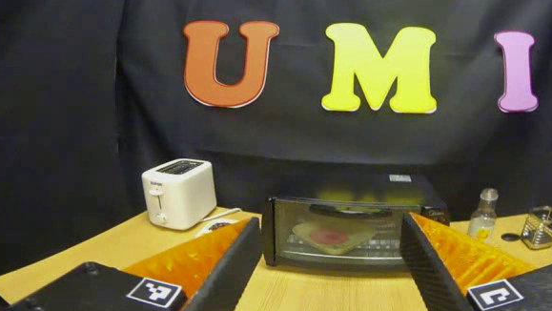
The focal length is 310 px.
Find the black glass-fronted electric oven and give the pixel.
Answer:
(347, 230)

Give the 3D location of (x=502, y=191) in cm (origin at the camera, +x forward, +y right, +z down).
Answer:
(76.7, 69.2, 17.4)

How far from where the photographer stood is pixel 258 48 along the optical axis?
84.7 cm

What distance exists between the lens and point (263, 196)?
36.05 inches

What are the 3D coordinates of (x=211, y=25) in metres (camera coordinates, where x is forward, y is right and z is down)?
(0.852, -0.218, -0.440)

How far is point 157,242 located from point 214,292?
2.149ft

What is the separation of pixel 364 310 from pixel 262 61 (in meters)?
0.76

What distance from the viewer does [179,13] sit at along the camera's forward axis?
86.1cm

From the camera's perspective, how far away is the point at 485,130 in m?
0.74

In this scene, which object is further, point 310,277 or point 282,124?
point 282,124

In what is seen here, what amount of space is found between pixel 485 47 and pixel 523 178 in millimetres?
507

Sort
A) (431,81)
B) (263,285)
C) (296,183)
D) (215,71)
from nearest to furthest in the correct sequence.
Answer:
(263,285), (296,183), (431,81), (215,71)

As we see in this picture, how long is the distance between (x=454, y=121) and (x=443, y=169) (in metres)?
0.16

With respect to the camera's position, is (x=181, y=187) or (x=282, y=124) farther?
(x=282, y=124)

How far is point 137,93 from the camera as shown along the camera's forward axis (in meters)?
0.90

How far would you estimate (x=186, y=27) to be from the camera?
2.835ft

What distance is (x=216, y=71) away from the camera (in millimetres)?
887

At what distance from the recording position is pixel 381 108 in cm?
80.7
